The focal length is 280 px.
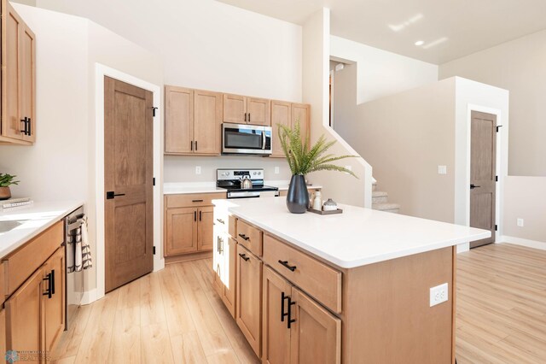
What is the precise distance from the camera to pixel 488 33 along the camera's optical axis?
5.20 metres

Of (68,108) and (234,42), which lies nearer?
(68,108)

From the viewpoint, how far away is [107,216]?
2.67 metres

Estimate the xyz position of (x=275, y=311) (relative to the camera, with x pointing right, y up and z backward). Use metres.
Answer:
(0.01, -0.65, -1.43)

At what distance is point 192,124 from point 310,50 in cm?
251

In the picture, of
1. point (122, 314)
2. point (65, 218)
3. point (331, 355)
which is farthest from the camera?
point (122, 314)

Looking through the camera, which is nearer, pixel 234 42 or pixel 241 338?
pixel 241 338

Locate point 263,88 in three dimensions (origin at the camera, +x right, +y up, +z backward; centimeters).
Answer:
(-17, 159, -480)

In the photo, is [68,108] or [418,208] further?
[418,208]

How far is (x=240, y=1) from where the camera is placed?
14.2 feet

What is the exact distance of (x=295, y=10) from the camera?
15.0ft

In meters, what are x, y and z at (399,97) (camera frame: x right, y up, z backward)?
(2.22, 1.47, -4.96)

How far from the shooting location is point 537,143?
5.00 metres

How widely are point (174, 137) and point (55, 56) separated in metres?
1.52

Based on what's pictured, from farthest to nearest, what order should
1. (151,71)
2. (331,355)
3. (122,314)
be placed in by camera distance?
(151,71) > (122,314) > (331,355)

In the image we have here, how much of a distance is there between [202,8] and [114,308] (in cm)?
411

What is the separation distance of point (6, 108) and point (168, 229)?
197cm

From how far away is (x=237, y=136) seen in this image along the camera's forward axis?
4.10 m

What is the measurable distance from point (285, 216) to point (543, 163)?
5.63m

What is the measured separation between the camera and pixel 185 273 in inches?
128

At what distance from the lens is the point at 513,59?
5.35 meters

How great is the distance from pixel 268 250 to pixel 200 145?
8.97ft

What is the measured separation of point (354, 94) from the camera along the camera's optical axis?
19.4 ft
